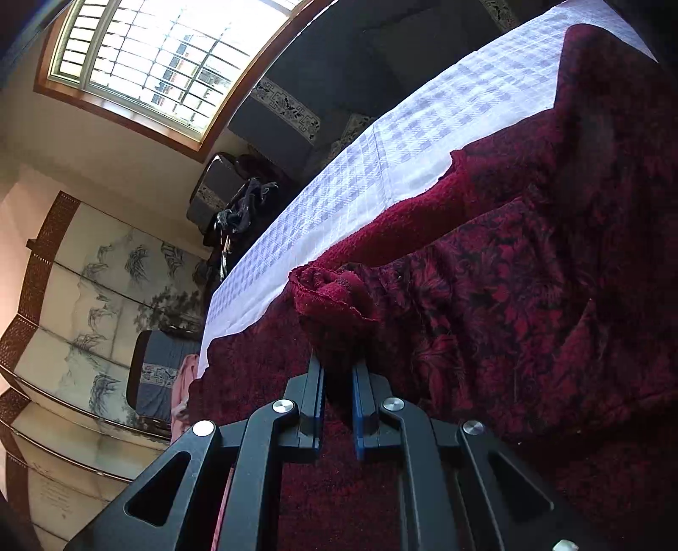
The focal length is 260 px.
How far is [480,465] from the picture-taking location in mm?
47

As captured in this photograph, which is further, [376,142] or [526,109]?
[376,142]

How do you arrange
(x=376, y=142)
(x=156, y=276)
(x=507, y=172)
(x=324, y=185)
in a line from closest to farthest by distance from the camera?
1. (x=507, y=172)
2. (x=376, y=142)
3. (x=324, y=185)
4. (x=156, y=276)

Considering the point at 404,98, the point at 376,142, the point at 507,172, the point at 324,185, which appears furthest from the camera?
the point at 404,98

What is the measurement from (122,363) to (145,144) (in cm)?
147.6

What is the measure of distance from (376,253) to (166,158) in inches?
66.14

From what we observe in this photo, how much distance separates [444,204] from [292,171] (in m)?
1.153

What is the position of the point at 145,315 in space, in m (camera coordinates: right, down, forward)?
(-1.394, 0.192, 1.490)

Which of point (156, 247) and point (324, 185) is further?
point (156, 247)

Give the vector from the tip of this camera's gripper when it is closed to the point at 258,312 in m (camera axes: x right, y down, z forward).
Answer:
(-0.112, -0.003, 0.216)

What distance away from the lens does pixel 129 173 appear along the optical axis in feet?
3.912

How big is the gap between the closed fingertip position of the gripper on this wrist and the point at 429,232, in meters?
0.095

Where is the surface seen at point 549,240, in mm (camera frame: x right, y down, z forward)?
(97, -22, 90)

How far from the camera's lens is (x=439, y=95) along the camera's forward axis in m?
0.223

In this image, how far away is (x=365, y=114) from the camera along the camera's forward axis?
86.1 centimetres

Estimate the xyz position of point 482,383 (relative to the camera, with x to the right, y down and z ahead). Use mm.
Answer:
(62, 41, 95)

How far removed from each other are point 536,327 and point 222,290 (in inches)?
23.15

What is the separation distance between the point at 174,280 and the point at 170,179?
73.1 cm

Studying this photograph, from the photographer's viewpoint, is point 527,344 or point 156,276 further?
point 156,276

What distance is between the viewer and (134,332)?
141.6 centimetres

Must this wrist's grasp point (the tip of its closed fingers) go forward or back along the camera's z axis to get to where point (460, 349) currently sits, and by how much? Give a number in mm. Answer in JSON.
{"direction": "back", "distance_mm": 22}

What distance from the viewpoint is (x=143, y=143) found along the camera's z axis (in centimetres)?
106.6

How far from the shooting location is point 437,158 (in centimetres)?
19.4

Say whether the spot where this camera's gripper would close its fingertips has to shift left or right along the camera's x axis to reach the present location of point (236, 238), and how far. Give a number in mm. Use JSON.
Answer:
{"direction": "left", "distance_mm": 373}

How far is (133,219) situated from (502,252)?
6.969 feet

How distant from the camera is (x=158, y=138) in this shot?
107.3cm

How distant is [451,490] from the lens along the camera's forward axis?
4.9cm
